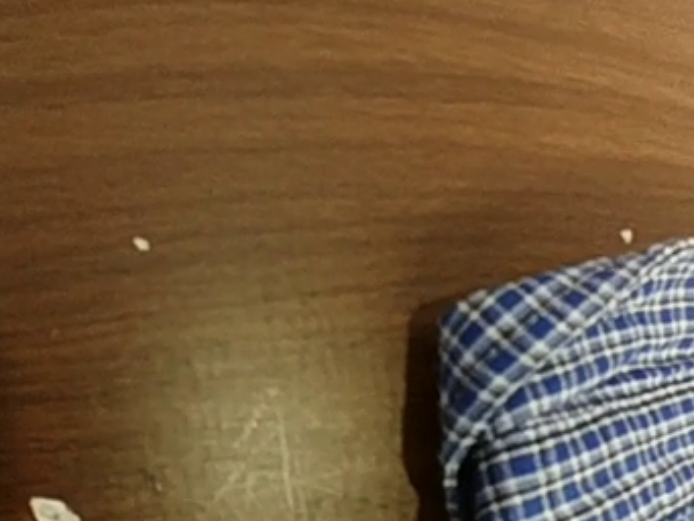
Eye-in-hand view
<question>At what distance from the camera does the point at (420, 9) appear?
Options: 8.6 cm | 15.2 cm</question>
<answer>15.2 cm</answer>
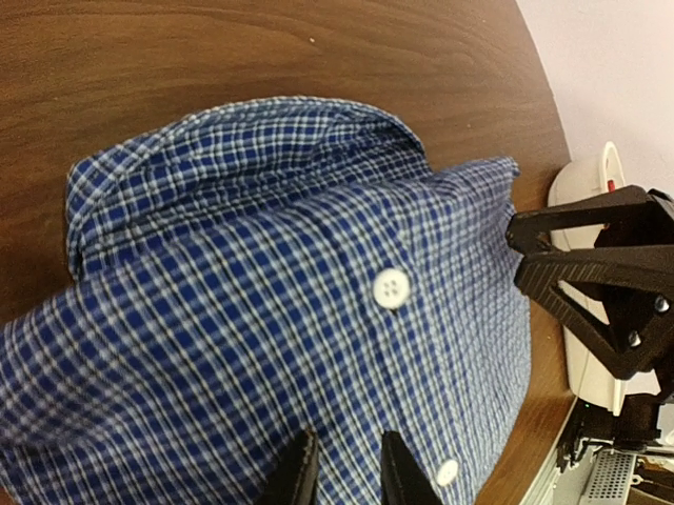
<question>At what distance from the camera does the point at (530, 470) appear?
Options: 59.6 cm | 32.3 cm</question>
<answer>32.3 cm</answer>
